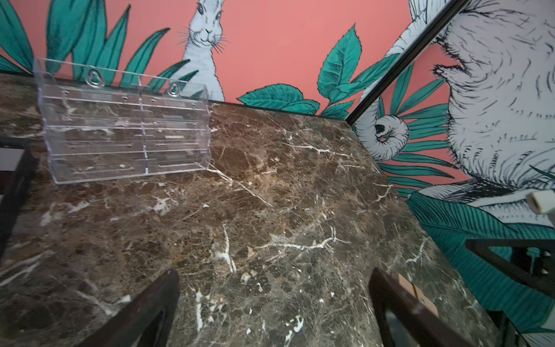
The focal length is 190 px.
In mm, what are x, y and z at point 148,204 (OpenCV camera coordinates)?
(-180, 50, 286)

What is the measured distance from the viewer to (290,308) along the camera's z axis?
0.29 meters

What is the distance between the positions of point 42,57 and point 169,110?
0.20 metres

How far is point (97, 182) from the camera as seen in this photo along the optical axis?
0.27 meters

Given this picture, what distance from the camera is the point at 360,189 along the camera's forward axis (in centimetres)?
57.3

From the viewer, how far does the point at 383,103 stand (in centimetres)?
77.3

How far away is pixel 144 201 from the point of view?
286 mm

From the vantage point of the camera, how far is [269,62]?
20.11 inches

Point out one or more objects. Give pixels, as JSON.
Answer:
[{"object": "clear acrylic tiered rack", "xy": [126, 129]}, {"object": "card holder", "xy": [417, 293]}]

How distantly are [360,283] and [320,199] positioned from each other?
0.570ft

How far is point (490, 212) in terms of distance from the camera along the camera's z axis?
21.86 inches

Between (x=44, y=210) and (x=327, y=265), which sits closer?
(x=44, y=210)

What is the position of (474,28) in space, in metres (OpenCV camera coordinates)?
(0.585, -0.373, 0.560)

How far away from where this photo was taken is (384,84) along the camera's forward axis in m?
0.75

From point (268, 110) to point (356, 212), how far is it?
0.36 meters

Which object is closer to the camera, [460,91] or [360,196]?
[360,196]

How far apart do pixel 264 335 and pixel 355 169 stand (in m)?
0.51
